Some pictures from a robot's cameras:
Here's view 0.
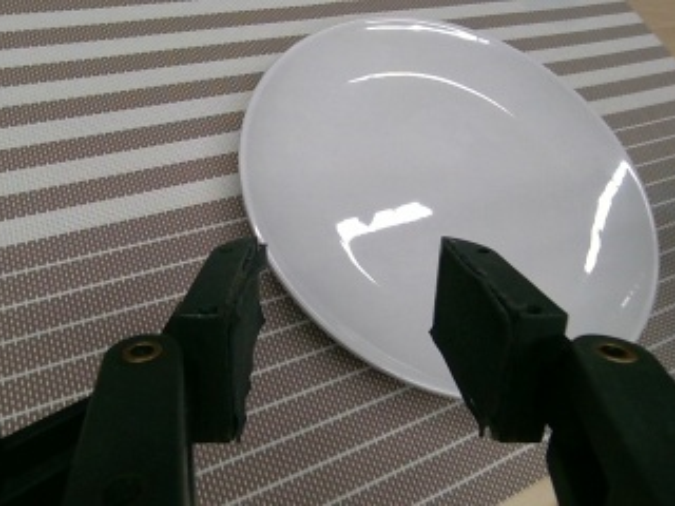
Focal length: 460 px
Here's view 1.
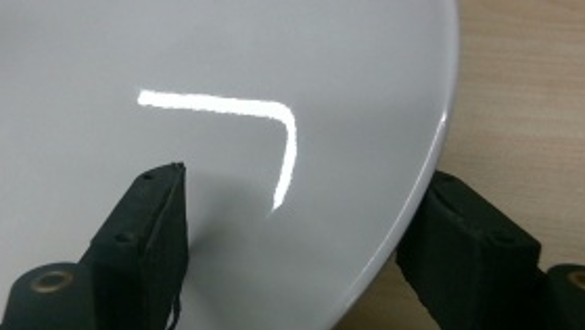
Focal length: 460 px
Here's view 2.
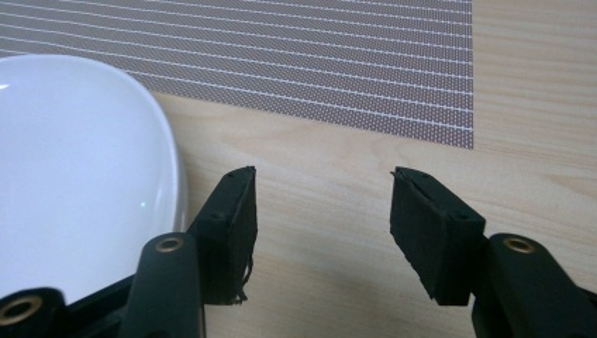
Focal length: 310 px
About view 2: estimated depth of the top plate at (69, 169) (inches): 6.3
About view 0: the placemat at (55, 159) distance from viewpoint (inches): 7.3
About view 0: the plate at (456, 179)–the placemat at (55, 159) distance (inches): 7.2
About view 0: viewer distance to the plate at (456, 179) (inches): 9.1
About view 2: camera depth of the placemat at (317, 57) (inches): 7.7
